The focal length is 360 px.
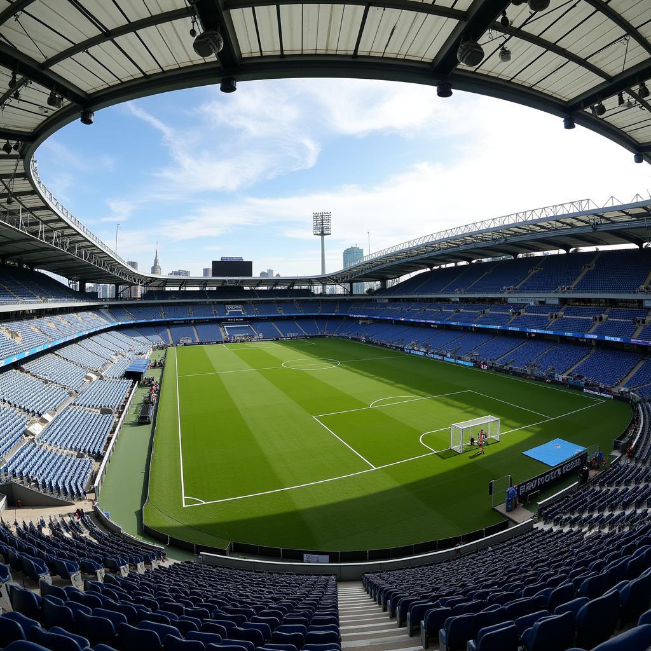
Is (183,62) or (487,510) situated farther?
(487,510)

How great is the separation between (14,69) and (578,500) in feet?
69.0

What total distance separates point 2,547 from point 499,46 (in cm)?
1412

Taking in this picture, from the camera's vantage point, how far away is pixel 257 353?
55.0m

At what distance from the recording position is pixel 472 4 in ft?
18.6

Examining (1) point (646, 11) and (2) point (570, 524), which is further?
(2) point (570, 524)

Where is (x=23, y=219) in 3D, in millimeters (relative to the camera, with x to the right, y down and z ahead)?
(-20398, -7142, 24422)

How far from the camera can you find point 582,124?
9.19 m

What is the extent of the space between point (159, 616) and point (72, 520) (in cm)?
1111

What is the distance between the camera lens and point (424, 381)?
36.1m

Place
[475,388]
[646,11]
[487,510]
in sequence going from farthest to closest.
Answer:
[475,388]
[487,510]
[646,11]

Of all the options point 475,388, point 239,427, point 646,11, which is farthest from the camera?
point 475,388

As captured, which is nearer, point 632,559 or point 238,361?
point 632,559

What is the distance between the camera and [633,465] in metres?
16.1

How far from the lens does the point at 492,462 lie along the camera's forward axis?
758 inches

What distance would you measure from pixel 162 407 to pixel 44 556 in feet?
75.6

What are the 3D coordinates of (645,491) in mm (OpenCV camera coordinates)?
(10606, 5508, 11992)

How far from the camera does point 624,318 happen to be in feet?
110

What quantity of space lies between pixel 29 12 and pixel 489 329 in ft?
167

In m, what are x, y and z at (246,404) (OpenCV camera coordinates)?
(-6.65, 6.60, 30.42)

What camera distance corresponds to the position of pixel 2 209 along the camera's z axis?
2188cm

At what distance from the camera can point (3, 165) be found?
14.6 m

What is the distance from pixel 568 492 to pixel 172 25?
20437 millimetres
